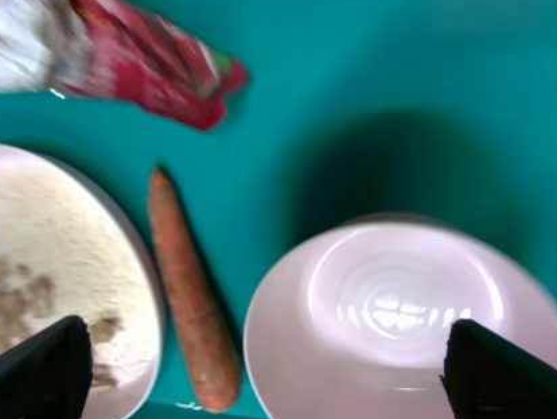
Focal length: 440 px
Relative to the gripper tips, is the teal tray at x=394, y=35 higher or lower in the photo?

Higher

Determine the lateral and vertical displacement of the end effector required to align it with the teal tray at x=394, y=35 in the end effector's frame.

Right: 5.2 cm, then up: 5.1 cm

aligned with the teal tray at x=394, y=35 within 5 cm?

Nope

